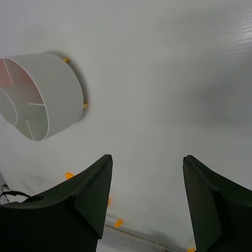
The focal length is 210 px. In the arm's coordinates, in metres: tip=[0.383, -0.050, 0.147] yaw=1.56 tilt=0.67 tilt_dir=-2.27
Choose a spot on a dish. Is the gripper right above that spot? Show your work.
Dish: pixel (53, 89)
Spot straight below the gripper: (212, 99)
Offset right in the picture ≈ -0.226 m
Offset up in the picture ≈ 0.002 m
Picture right, in the arm's axes = (cos(yaw), sin(yaw)) = (cos(1.56), sin(1.56)) = (0.011, 1.000)
Picture up, in the arm's axes = (-sin(yaw), cos(yaw)) = (-1.000, 0.011)
Move = offset right × picture right + offset up × picture up = -0.226 × (0.011, 1.000) + 0.002 × (-1.000, 0.011) = (-0.004, -0.226) m
Goal = tip + move = (0.383, -0.050) + (-0.004, -0.226) = (0.379, -0.276) m
Distance to move = √((-0.004)² + (-0.226)²) = 0.226 m
Lined up (within 0.02 m)? 0.226 ≥ 0.02, so no
